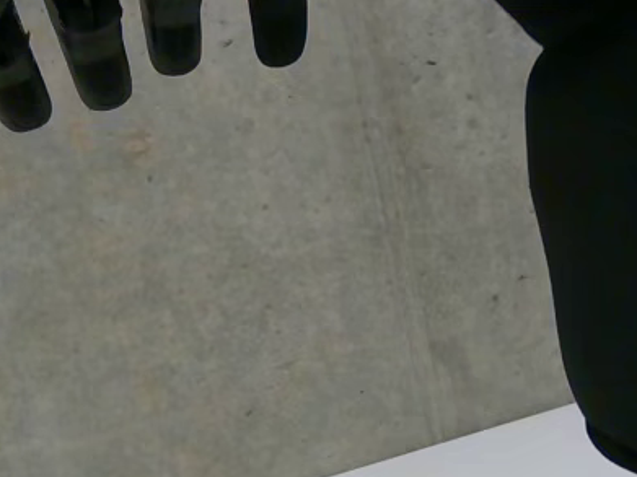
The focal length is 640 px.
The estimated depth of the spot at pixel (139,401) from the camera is 682 mm.
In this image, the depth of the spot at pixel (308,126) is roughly 696 mm.
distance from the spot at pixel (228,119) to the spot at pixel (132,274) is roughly 192 mm
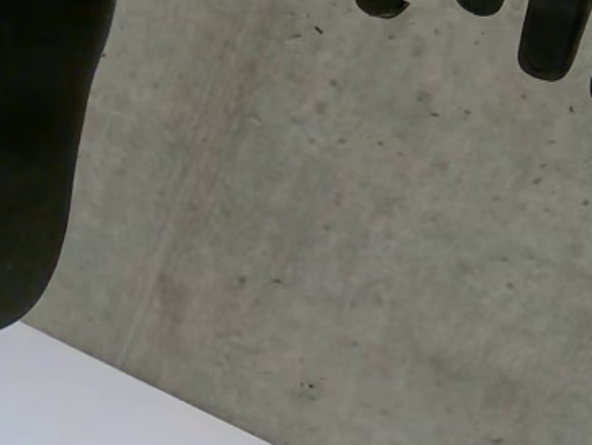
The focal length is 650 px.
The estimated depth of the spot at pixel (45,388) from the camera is 652 mm.
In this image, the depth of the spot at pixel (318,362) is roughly 689 mm.
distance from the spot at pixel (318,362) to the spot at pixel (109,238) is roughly 270 mm
